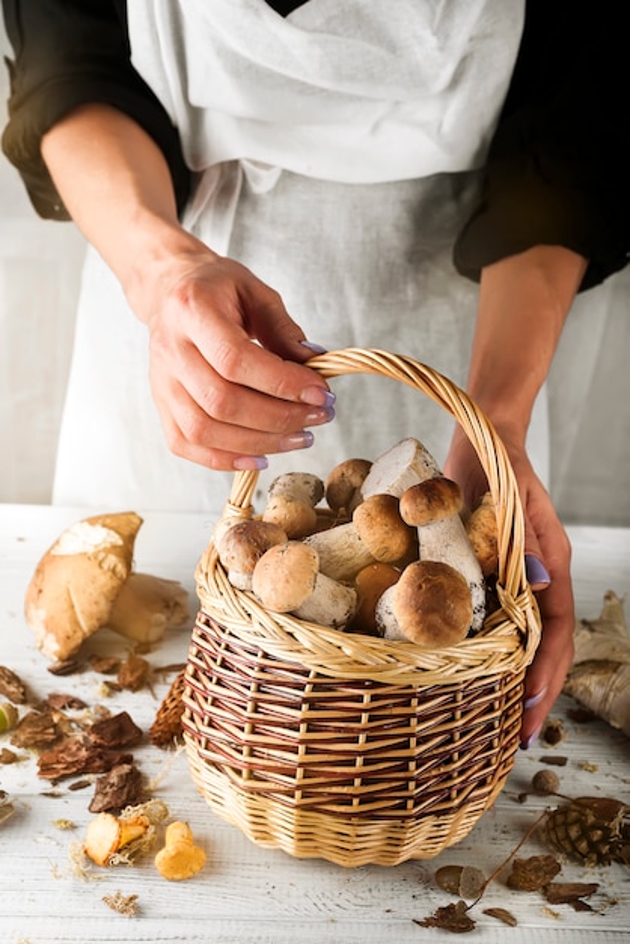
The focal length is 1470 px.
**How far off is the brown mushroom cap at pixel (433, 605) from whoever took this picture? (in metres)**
Approximately 0.78 metres.

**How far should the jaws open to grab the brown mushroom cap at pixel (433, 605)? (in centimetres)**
My estimate is 5 centimetres.

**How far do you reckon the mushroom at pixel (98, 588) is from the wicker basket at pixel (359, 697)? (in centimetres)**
~29 centimetres

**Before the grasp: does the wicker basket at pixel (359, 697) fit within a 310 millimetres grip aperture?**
Yes

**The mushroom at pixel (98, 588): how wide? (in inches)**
Looks like 3 inches.

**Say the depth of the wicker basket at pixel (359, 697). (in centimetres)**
The camera is 80 centimetres from the wicker basket at pixel (359, 697).

